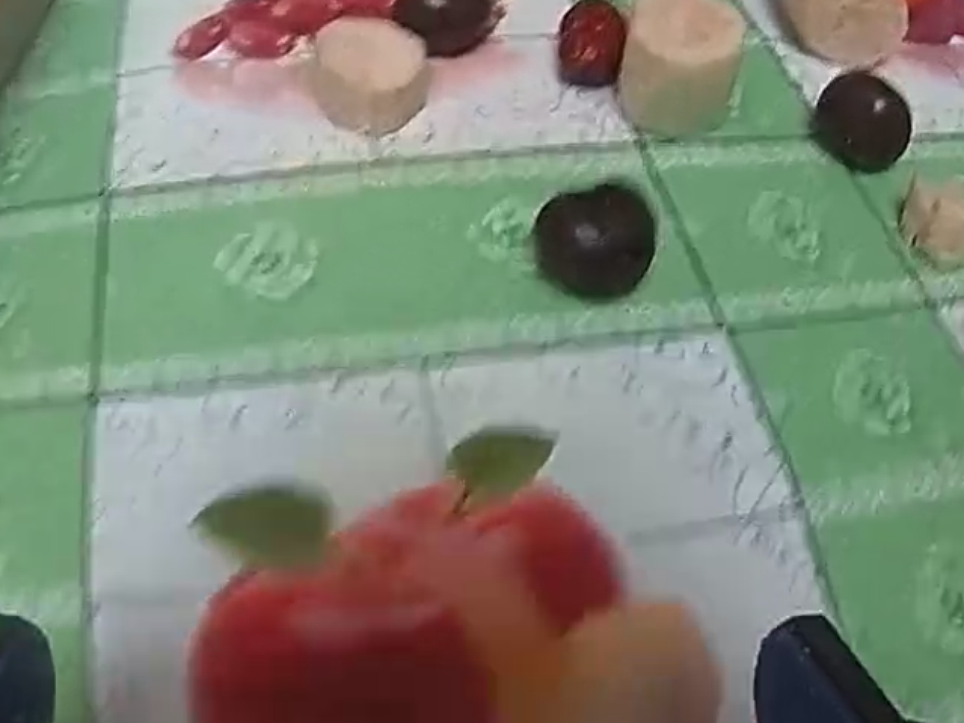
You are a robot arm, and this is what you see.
<question>Jaw opening for the dark round fruit at (595, 240)? Tell me briefly.</question>
<answer>Around 2.7 cm, I'd say.</answer>
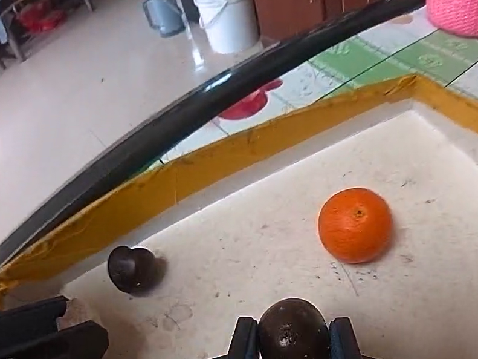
<question>Jaw opening for the orange fruit at (353, 217)? Tell me briefly.</question>
<answer>Around 3.4 cm, I'd say.</answer>
